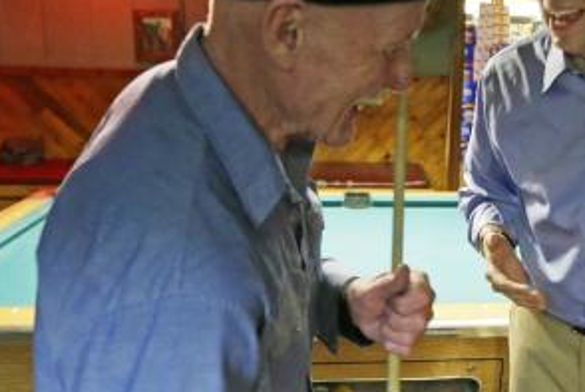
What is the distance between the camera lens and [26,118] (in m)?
6.52

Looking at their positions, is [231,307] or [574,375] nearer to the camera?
[231,307]

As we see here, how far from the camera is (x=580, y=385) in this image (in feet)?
5.24

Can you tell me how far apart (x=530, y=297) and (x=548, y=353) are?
17 cm

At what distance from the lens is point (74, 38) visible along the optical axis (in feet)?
21.1

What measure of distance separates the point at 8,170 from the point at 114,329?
5.49 meters

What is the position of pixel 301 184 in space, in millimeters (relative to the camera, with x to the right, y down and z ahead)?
(15, -15, 1073)

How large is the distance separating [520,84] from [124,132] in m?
1.12

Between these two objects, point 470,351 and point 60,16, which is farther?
point 60,16

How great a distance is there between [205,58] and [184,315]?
31cm

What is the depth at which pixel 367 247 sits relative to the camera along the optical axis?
8.80ft

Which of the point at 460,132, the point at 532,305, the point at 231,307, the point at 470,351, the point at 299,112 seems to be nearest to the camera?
the point at 231,307

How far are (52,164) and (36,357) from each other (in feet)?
17.8

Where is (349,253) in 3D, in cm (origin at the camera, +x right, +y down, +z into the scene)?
(19, 19, 261)

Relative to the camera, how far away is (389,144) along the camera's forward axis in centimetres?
634

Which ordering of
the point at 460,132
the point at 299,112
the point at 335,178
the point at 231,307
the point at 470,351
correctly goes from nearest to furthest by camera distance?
the point at 231,307
the point at 299,112
the point at 470,351
the point at 335,178
the point at 460,132

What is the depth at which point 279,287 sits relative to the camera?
895 mm

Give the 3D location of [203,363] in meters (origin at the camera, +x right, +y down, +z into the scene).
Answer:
(-0.08, 0.15, 0.73)

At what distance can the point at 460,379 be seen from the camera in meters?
2.00

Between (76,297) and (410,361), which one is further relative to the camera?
(410,361)

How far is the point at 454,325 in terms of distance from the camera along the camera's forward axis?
1913 mm

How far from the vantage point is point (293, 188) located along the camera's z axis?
0.98 m

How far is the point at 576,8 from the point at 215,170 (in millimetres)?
980
